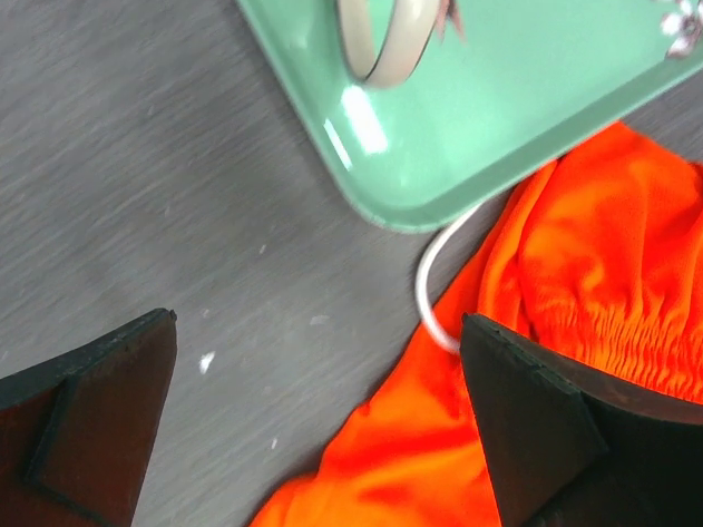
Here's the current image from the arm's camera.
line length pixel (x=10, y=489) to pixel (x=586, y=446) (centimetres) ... 9.1
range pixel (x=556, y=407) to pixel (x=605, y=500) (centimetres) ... 1.8
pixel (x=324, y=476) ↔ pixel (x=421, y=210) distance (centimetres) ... 15.7
